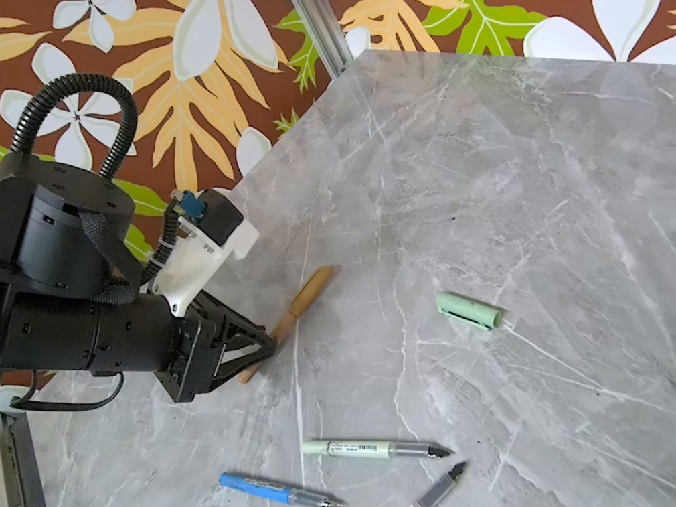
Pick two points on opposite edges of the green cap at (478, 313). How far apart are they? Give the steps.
Actual span ≈ 5.8 cm
Opposite edges: (437, 298), (502, 322)
Apparent span = √((502 - 437)² + (322 - 298)²) = 69 px
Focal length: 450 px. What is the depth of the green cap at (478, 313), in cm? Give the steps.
Distance = focal length × actual span / apparent span = 450 × 5.8 / 69 = 37.8 cm
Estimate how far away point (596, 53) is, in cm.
47.5
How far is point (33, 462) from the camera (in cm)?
53.2
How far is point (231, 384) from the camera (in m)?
0.453
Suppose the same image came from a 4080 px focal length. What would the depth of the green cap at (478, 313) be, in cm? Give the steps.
Distance = focal length × actual span / apparent span = 4080 × 5.8 / 69 = 343.0 cm
